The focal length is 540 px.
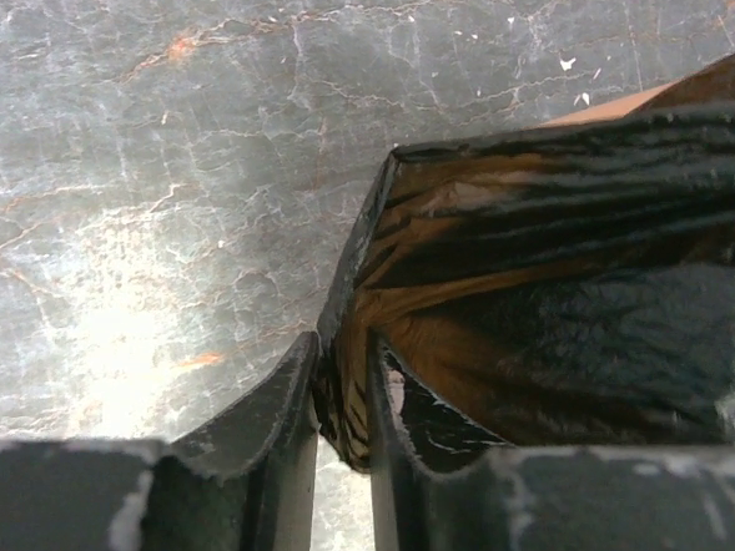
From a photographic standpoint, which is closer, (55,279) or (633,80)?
(55,279)

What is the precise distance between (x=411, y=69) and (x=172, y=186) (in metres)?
0.150

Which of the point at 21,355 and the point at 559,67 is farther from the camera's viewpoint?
the point at 559,67

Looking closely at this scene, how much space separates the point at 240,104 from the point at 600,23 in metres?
0.232

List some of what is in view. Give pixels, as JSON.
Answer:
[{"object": "bag", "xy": [584, 311]}]

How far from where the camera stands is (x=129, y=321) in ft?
0.937

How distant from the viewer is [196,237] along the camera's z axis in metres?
0.290

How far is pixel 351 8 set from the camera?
298mm

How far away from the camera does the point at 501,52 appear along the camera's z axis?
32.6 centimetres

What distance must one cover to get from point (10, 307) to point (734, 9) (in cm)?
48.4

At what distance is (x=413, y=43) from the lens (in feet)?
1.020

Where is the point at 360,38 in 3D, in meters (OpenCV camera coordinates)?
(-0.005, -0.134, 0.302)

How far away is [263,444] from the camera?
7.5cm

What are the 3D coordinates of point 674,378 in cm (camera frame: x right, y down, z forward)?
(4.9, 1.6, 8.7)

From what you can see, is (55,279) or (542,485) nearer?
(542,485)

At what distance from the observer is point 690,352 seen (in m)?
0.087

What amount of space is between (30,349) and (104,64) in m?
0.152

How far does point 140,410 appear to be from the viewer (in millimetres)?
293
